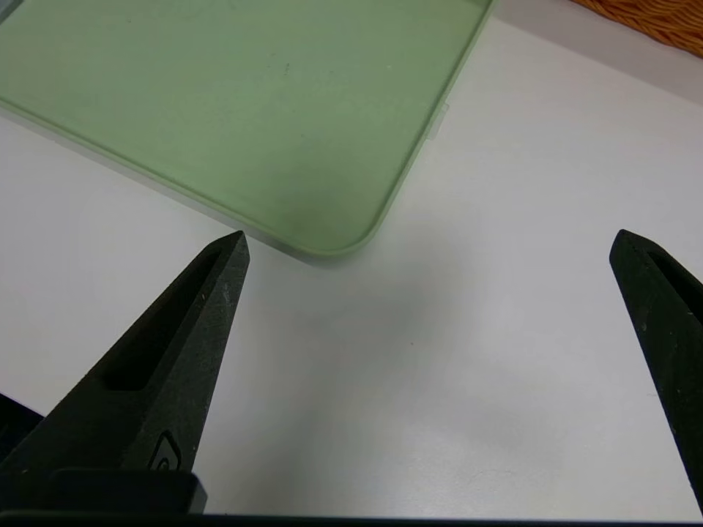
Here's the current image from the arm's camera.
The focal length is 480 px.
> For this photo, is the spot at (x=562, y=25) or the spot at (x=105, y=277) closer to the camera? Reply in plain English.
Weighing the spot at (x=562, y=25) against the spot at (x=105, y=277) for camera distance, the nearer is the spot at (x=105, y=277).
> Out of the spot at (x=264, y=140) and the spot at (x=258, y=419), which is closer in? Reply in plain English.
The nearer to the camera, of the spot at (x=264, y=140) and the spot at (x=258, y=419), is the spot at (x=258, y=419).
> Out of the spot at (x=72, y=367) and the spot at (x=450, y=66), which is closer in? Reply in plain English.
Comparing the spot at (x=72, y=367) with the spot at (x=450, y=66), the nearer to the camera is the spot at (x=72, y=367).
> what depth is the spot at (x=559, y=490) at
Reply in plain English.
Along the camera's viewing axis, the spot at (x=559, y=490) is 25.1 cm out.
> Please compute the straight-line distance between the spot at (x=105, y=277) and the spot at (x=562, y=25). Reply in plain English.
The Euclidean distance from the spot at (x=105, y=277) to the spot at (x=562, y=25) measures 35.6 cm.
